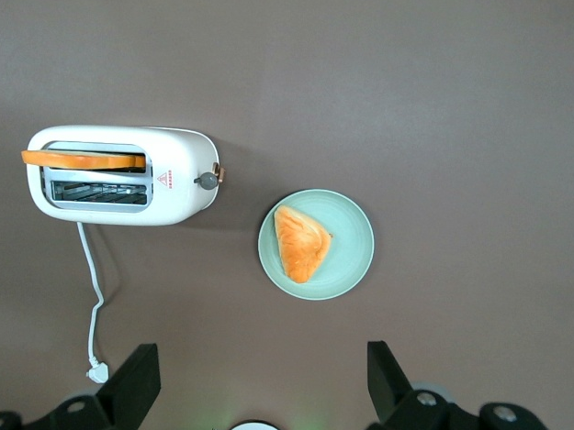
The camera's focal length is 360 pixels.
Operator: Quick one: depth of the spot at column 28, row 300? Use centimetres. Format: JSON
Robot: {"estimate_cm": 66.9}
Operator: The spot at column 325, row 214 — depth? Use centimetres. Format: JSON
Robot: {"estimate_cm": 61.6}
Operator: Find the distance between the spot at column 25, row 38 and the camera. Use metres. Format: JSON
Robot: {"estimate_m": 0.580}
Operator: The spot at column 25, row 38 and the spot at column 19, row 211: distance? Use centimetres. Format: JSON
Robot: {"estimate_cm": 29.5}
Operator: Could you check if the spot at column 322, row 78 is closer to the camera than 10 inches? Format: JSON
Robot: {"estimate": false}
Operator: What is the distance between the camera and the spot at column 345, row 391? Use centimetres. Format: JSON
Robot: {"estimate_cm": 68.8}
